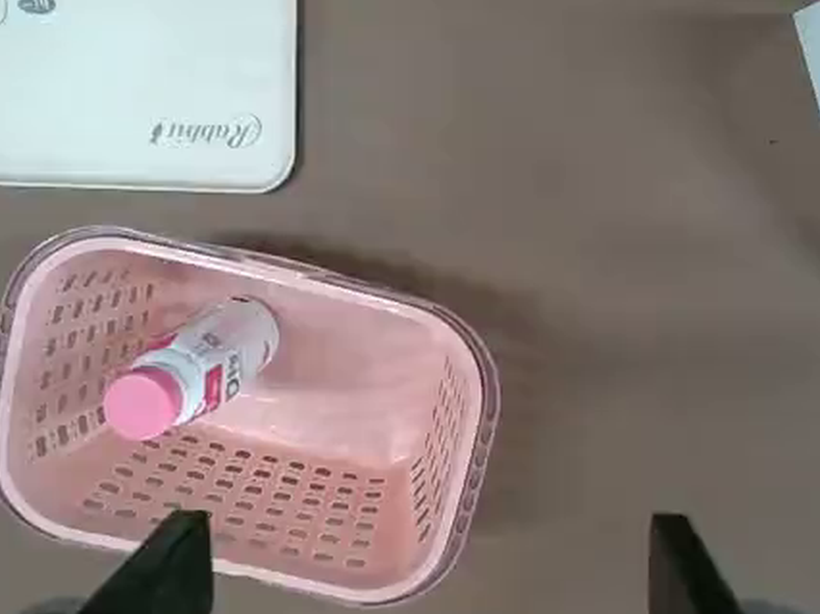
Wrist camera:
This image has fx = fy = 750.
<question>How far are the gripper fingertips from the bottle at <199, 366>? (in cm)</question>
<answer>32.9 centimetres.</answer>
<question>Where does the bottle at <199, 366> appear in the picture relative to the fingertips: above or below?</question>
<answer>Above.</answer>
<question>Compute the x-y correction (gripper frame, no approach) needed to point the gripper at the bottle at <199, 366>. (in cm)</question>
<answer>Left 16.1 centimetres; down 3.7 centimetres.</answer>
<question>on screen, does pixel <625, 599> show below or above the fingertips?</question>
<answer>Below.</answer>
